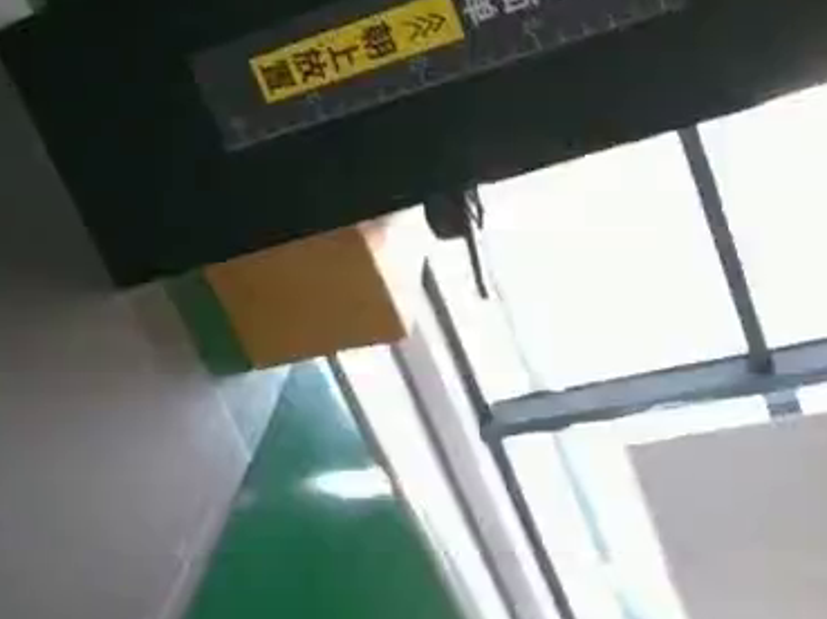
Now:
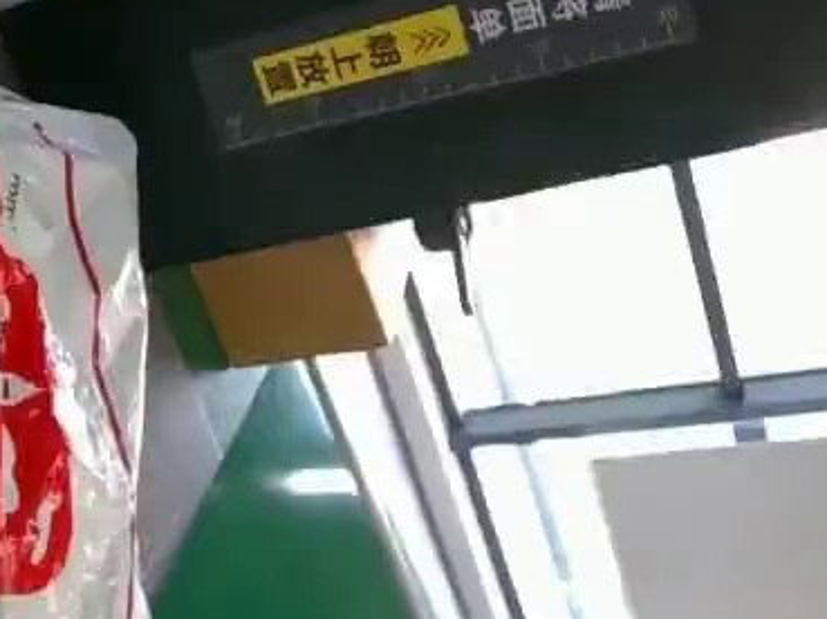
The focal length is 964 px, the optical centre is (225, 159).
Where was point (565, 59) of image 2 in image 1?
[559, 35]
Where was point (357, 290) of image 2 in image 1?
[373, 284]
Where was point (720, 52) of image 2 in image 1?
[714, 17]
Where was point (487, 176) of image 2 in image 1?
[492, 155]
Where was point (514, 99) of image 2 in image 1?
[512, 79]
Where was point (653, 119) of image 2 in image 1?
[654, 86]
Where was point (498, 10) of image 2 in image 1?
out of view
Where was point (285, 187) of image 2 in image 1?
[291, 183]
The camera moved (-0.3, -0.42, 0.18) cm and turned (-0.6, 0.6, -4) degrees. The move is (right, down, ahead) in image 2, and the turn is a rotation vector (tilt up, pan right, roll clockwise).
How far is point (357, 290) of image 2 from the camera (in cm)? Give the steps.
Same point in image 1: (373, 284)
Lens distortion: small
With the camera's turn undone = (373, 284) rotated by (0.6, -0.6, 4) degrees = (354, 283)
Disparity in y = 283 − 290 = -7 px, too small to triangulate
Estimated depth ≈ 66.5 cm
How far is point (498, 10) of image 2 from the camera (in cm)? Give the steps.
Same point in image 1: out of view, so can't triangulate
Estimated depth ≈ 40.8 cm
